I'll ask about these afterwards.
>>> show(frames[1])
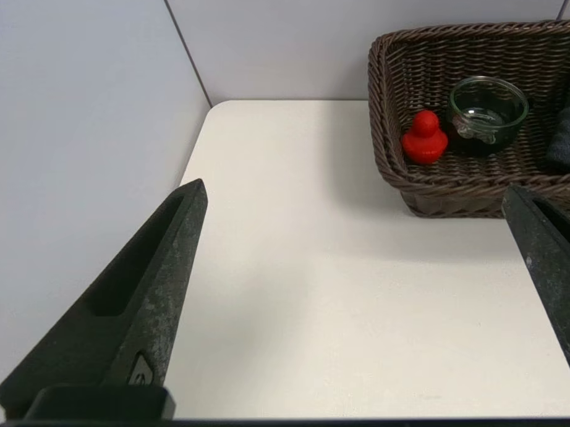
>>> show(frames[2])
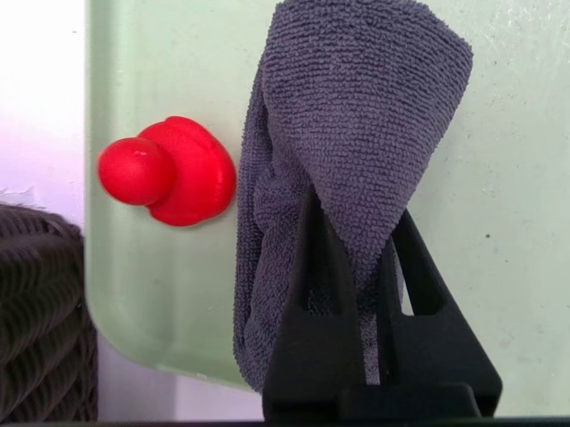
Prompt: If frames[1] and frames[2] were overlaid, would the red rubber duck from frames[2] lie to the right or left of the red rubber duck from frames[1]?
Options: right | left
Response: left

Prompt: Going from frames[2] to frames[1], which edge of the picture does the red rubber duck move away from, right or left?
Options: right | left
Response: left

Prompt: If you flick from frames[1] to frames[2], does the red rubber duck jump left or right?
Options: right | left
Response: left

